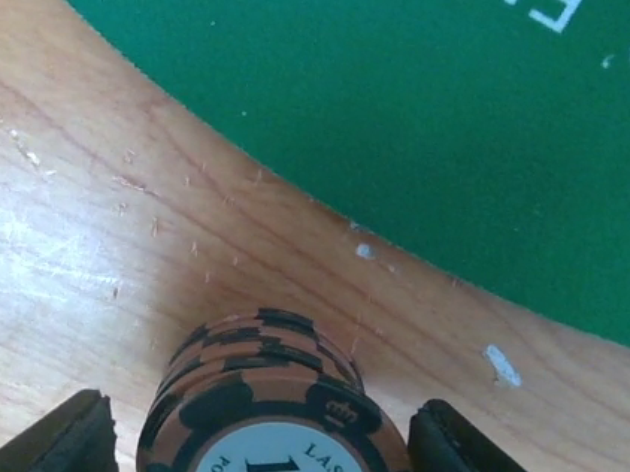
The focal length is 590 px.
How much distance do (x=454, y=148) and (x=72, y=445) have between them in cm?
7.5

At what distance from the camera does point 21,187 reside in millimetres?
102

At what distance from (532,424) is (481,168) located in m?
0.053

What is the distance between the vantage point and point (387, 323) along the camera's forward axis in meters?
0.112

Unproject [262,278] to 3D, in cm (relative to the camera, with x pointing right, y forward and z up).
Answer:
(-1.0, 10.9, -0.8)

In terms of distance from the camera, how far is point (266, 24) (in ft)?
0.313

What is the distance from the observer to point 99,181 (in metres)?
0.103

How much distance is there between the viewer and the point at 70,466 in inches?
2.79

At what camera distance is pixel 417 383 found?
0.116 m

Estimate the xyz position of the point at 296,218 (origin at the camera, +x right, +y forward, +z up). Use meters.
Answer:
(-0.004, 0.106, 0.003)

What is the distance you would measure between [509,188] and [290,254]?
0.040 meters

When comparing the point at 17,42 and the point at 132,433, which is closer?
the point at 17,42

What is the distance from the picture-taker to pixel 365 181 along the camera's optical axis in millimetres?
103

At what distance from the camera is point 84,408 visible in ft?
0.260

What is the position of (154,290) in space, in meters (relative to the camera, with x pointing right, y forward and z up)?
(-0.030, 0.109, -0.010)

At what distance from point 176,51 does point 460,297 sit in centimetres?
6.7

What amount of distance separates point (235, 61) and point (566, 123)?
57 millimetres

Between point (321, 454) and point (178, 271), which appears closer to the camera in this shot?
point (321, 454)

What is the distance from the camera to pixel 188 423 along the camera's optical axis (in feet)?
0.269

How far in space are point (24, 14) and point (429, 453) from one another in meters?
0.095
